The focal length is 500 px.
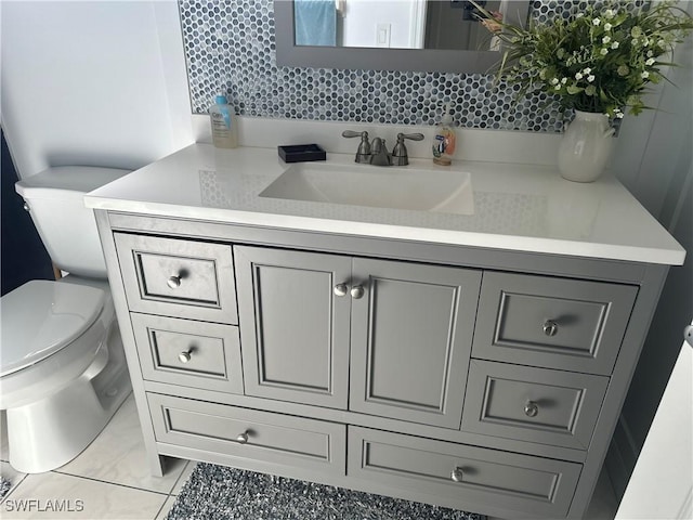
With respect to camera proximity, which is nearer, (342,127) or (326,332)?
(326,332)

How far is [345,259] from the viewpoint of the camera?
1.10 meters

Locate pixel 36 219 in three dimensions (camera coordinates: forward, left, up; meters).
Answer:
(1.68, 1.03, 0.14)

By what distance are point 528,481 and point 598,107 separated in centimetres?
95

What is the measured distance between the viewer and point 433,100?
4.73 feet

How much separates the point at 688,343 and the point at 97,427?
1.74 meters

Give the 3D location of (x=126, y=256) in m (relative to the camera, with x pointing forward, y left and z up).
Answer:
(1.22, 0.53, 0.01)

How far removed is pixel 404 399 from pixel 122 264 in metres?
0.77

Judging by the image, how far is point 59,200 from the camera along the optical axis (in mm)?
1614

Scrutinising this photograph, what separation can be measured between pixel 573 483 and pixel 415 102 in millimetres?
1094

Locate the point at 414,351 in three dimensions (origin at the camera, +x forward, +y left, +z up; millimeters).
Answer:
(1180, -158, -214)

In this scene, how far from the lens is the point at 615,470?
154cm

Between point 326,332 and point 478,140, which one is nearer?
point 326,332

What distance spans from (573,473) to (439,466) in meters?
0.33

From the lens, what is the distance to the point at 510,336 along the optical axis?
3.64ft

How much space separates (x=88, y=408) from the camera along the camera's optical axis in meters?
1.69

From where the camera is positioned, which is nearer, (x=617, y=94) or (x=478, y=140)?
(x=617, y=94)

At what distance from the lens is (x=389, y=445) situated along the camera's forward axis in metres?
1.32

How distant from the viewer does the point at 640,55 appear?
1.10m

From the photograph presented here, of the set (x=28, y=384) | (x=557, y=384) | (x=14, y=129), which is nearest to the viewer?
(x=557, y=384)

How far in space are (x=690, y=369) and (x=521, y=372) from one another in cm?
50

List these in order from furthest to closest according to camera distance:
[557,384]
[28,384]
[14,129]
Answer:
1. [14,129]
2. [28,384]
3. [557,384]

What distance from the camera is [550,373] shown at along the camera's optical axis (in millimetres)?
1127
